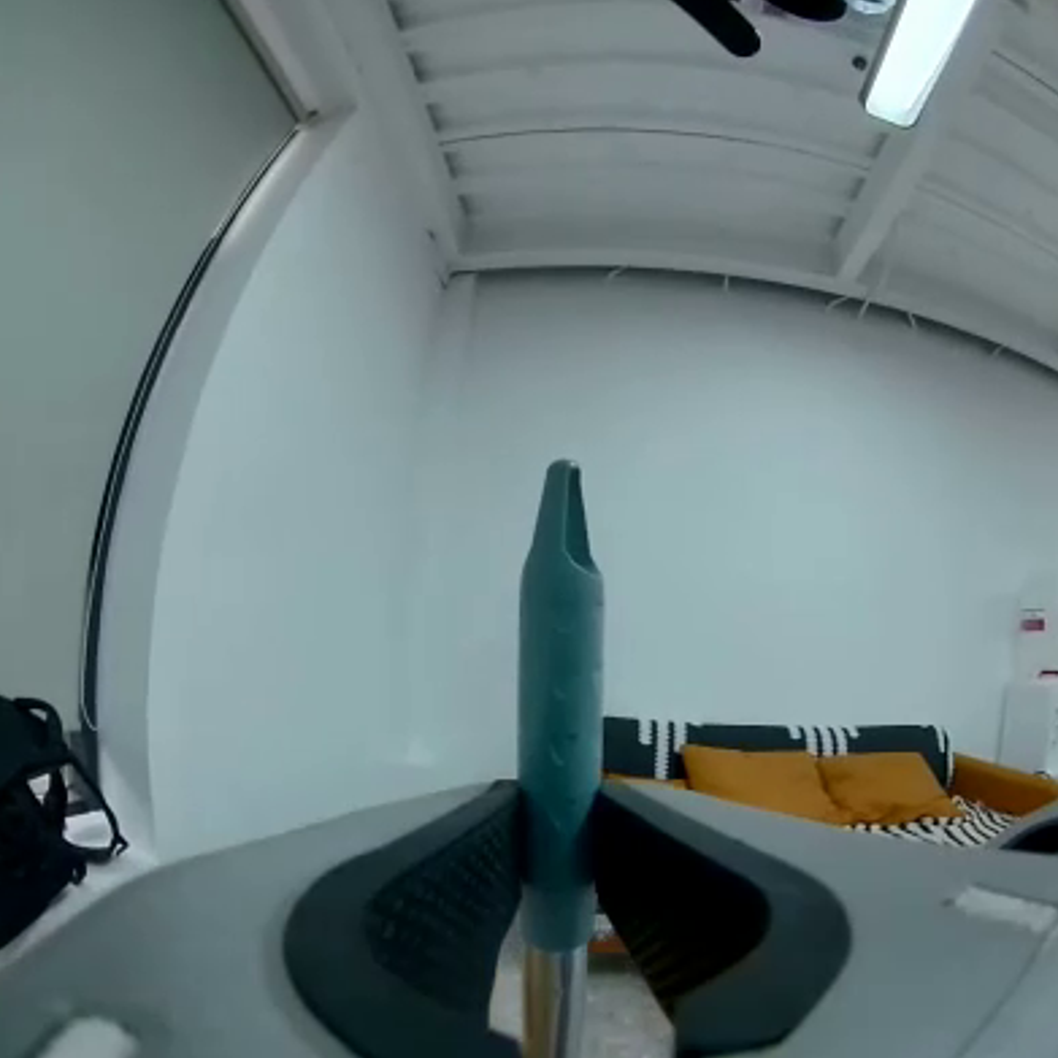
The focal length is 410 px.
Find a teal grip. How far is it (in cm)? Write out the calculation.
Pixel: (558, 588)
Endpoints: (520, 706), (602, 706)
Size in the image = 602 - 520 = 82 px
True size: about 1.9 cm
Depth = focal length * true size / size in the image = 410 * 1.9 / 82 = 9.5 cm
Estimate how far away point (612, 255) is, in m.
1.585
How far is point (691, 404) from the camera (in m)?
1.625
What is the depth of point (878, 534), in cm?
149.5
